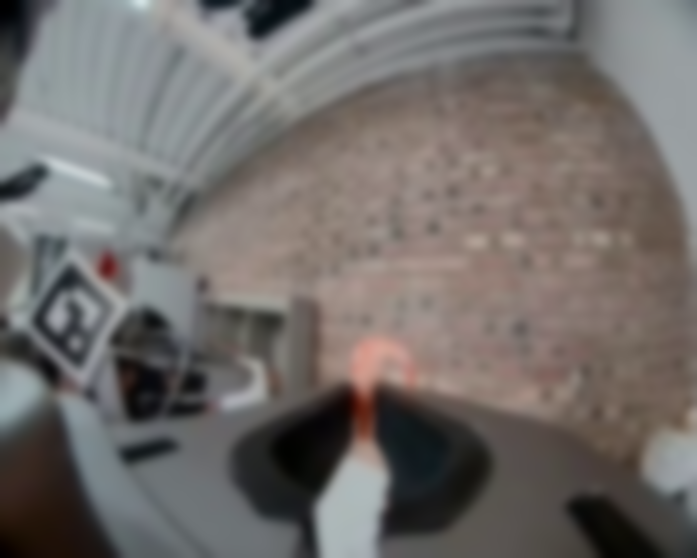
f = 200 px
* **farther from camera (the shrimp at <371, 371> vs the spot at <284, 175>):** spot at <284, 175>
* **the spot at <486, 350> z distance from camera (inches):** 17.3
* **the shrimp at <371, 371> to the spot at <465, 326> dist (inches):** 18.9
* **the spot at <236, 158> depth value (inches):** 65.9
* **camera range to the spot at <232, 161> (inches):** 67.5
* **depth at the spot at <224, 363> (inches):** 6.1
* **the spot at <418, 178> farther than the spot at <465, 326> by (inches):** 6.0
